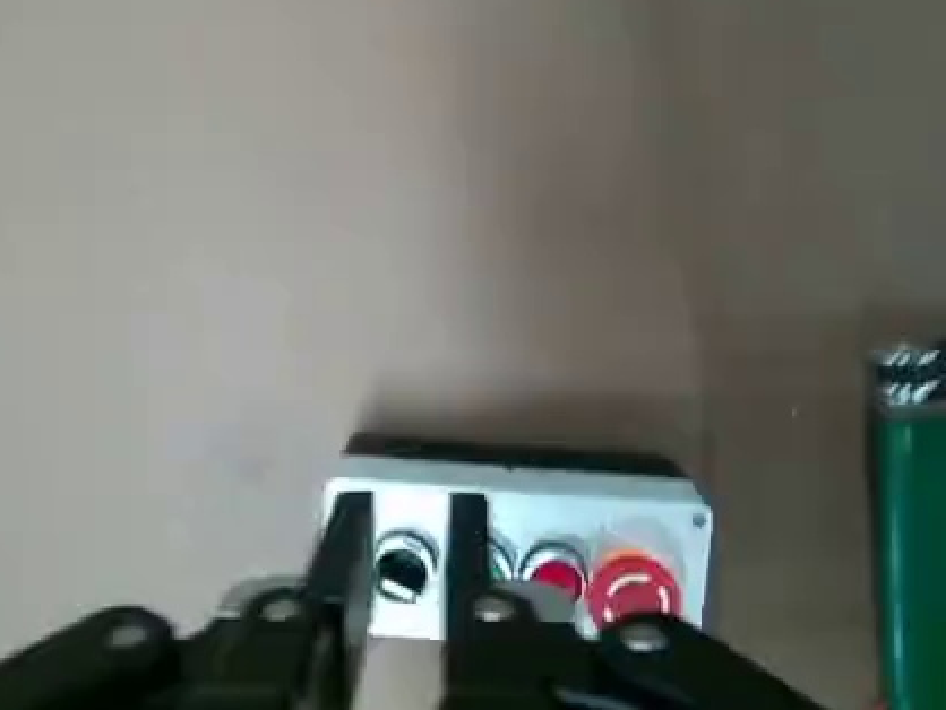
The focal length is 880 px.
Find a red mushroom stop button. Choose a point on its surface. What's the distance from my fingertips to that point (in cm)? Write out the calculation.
Where the fingertips would meet: at (414, 539), depth ≈ 15.6 cm
Red mushroom stop button: at (634, 582), depth ≈ 36.6 cm
Forward = object depth - fingertip depth = 36.6 - 15.6 = 21.0 cm
Right of the fingertips ≈ 8.1 cm
Down from the fingertips ≈ 8.7 cm
Total distance = sqrt(forward^2 + right^2 + down^2) = sqrt(21.0^2 + 8.1^2 + 8.7^2) = 24.1 cm
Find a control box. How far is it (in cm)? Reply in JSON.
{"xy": [609, 530], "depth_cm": 38.4}
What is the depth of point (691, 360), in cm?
44.4
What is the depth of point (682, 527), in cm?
38.4
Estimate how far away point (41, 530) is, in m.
0.45
